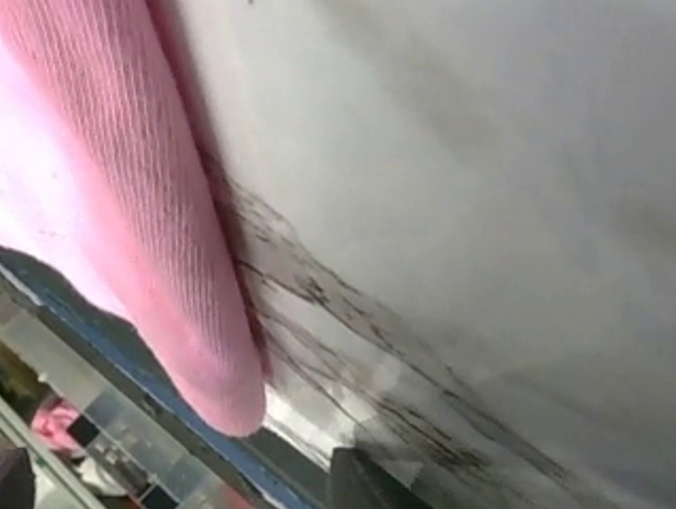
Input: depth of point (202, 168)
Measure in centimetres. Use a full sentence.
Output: In camera coordinates, point (202, 168) has a depth of 9.7 centimetres.
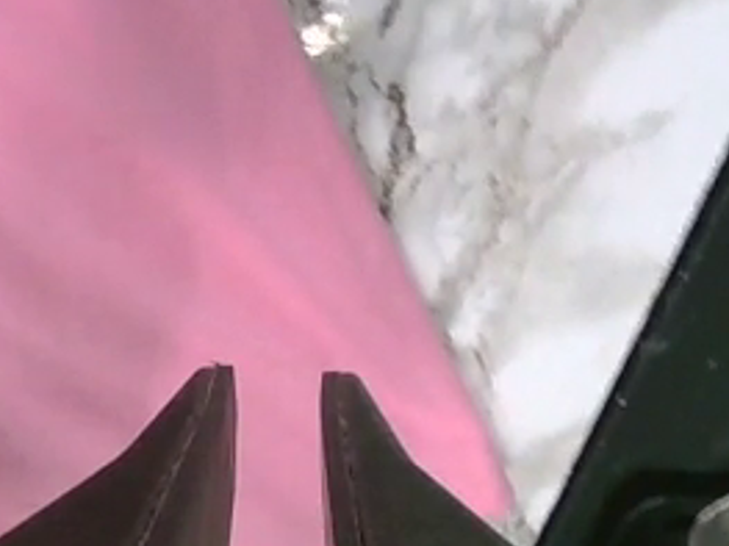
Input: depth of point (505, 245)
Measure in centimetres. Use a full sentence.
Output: In camera coordinates, point (505, 245) has a depth of 22.2 centimetres.
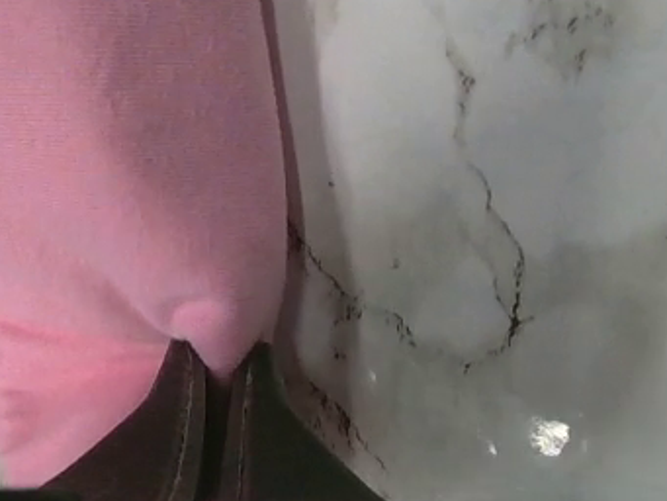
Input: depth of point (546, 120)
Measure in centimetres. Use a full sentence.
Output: In camera coordinates, point (546, 120) has a depth of 13.1 centimetres.
